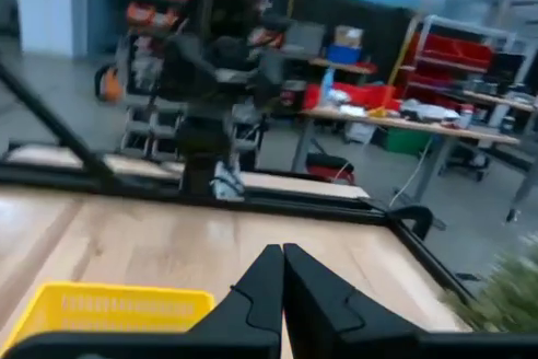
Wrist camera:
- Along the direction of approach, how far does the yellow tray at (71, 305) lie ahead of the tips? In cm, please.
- 16.6 centimetres.
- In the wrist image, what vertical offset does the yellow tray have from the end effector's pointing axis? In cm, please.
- 14.7 centimetres down.
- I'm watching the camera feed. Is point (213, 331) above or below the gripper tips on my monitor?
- Below.
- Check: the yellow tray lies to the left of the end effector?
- Yep.
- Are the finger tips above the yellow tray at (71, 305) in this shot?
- Yep.
